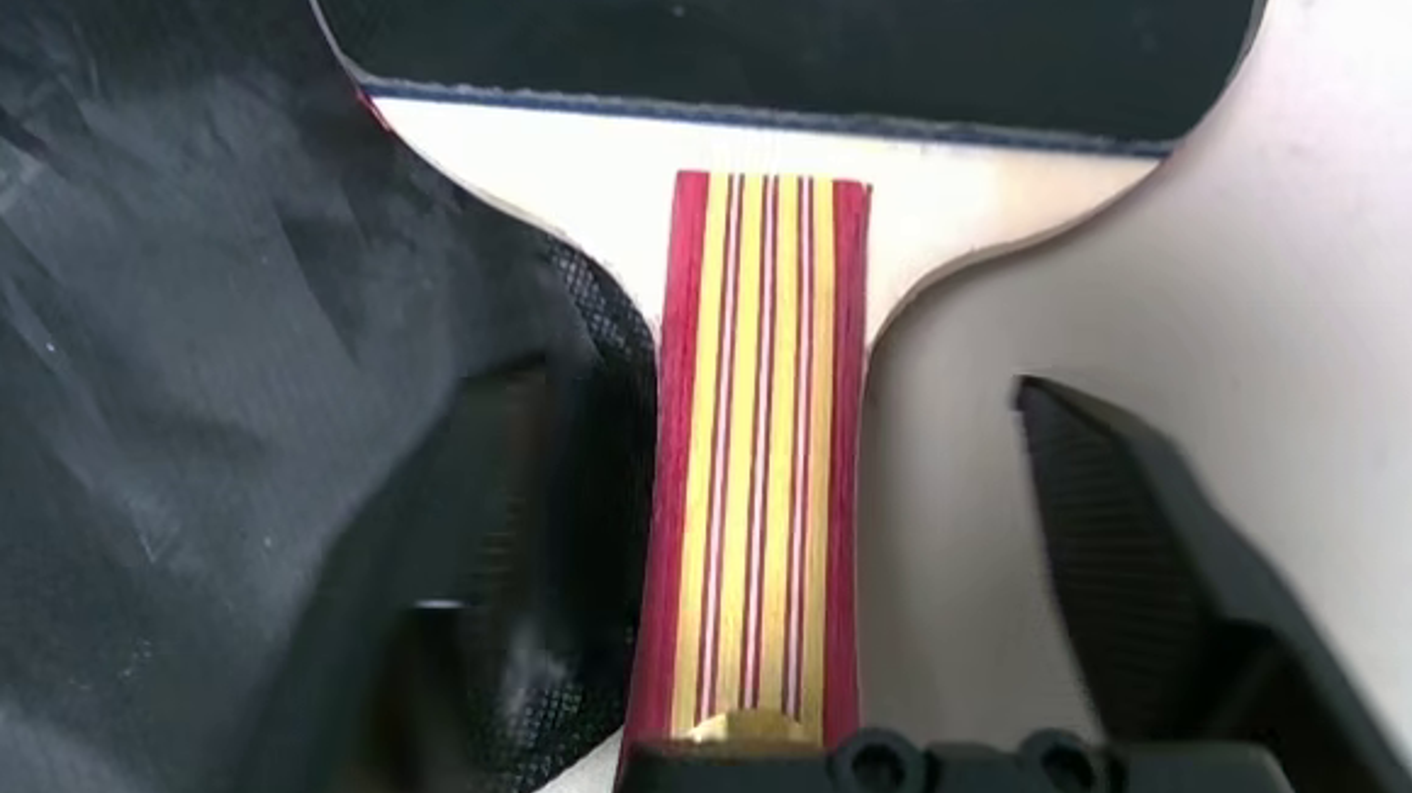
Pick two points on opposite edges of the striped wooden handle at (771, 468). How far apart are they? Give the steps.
True span ≈ 2.5 cm
Edges: (659, 465), (853, 471)
Span in the image = sqrt((853 - 659)^2 + (471 - 465)^2) = 194 px
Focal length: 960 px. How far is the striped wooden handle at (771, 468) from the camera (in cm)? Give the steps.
Depth = focal length * true span / span in the image = 960 * 2.5 / 194 = 12.4 cm
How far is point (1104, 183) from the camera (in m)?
0.14
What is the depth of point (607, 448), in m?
0.14
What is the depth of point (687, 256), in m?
0.13
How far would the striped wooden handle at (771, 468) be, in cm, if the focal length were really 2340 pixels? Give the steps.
Depth = focal length * true span / span in the image = 2340 * 2.5 / 194 = 30.2 cm
